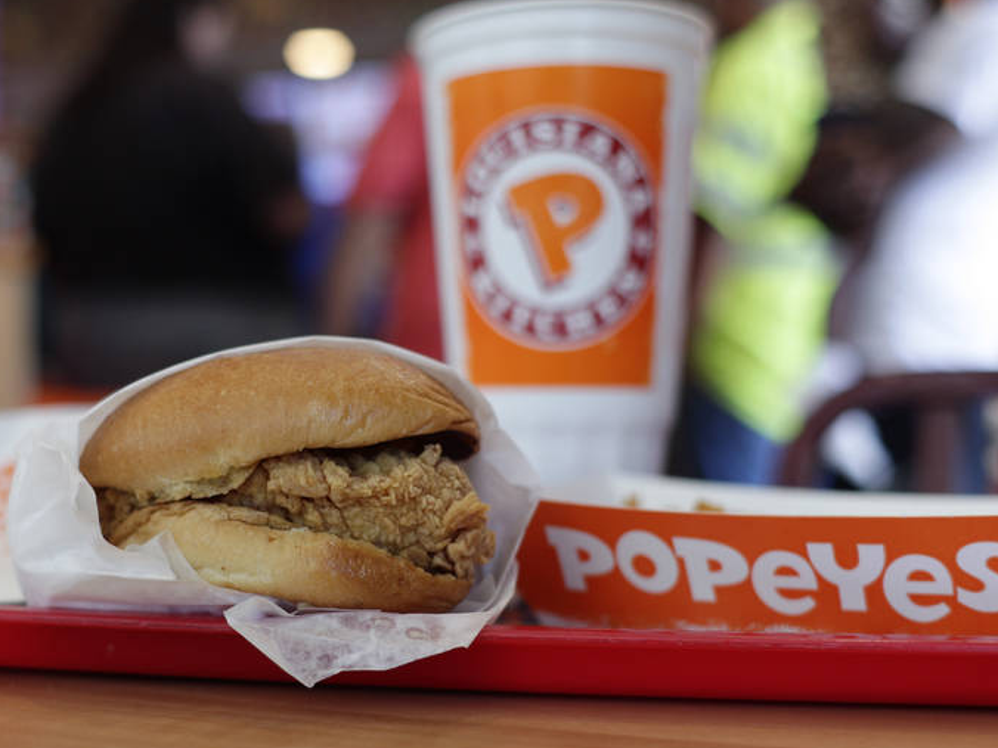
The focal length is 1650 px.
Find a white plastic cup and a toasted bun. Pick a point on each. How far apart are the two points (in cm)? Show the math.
White plastic cup: pixel (564, 214), depth ≈ 55.6 cm
Toasted bun: pixel (267, 419), depth ≈ 44.3 cm
Offset across the image ≈ 10.7 cm
Depth offset = 55.6 − 44.3 = 11.3 cm
Distance = √(offset across the image² + depth offset²) = √(10.7² + 11.3²) = 15.6 cm
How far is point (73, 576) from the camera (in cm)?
45.1
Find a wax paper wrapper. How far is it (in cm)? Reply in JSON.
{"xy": [265, 621], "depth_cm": 42.9}
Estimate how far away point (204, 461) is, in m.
0.45
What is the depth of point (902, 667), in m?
0.42
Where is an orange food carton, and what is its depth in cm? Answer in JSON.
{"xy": [839, 558], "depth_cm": 44.4}
